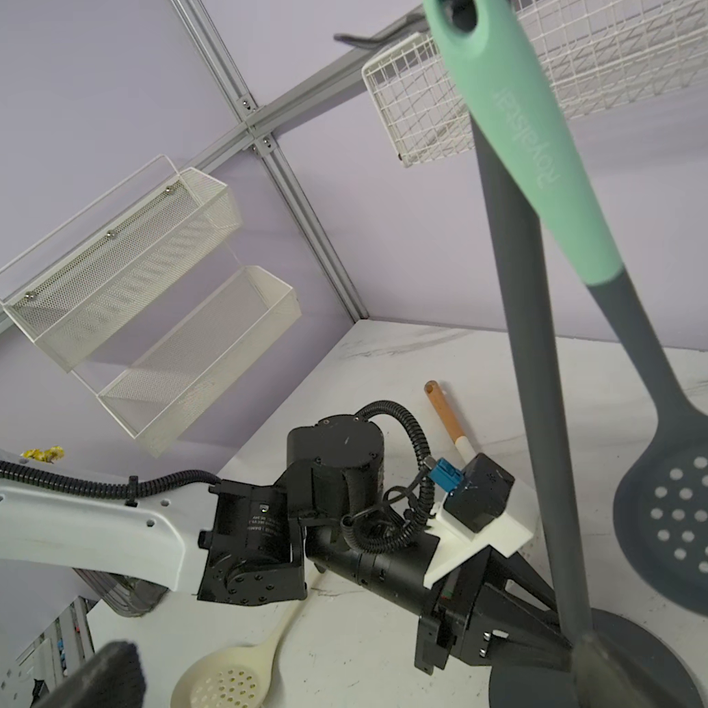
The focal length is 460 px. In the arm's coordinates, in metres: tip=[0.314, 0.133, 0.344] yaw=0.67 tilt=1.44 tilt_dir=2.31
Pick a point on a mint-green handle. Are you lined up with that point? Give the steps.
Mint-green handle: at (529, 128)
Spot straight below the gripper: below the image
Offset right in the image ≈ 0.073 m
Offset up in the image ≈ 0.070 m
Image right, in the arm's axes = (cos(yaw), sin(yaw)) = (cos(0.67), sin(0.67)) = (0.784, 0.621)
Image up, in the arm's axes = (-sin(yaw), cos(yaw)) = (-0.621, 0.784)
Move = offset right × image right + offset up × image up = 0.073 × (0.784, 0.621) + 0.070 × (-0.621, 0.784) = (0.014, 0.100) m
Goal = tip + move = (0.314, 0.133) + (0.014, 0.100) = (0.328, 0.233) m
Length of the move = √(0.014² + 0.100²) = 0.101 m
Lined up (within 0.02 m)? 0.101 ≥ 0.02, so no
